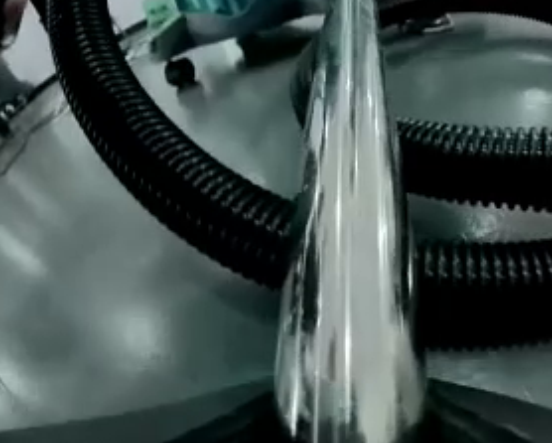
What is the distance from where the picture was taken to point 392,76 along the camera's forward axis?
11.42 inches

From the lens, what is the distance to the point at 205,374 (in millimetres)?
153

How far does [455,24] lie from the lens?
34.7cm

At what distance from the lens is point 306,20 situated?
55.1 cm

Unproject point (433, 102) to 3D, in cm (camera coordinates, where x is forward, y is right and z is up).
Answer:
(23.7, 13.9, 11.1)

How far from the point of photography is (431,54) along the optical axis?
0.301m

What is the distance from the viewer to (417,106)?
241 mm

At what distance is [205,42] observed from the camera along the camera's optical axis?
442 millimetres

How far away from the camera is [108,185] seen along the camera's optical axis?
1.138ft

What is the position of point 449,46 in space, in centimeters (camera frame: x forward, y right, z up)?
(30.5, 20.7, 22.6)

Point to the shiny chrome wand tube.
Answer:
[348,211]
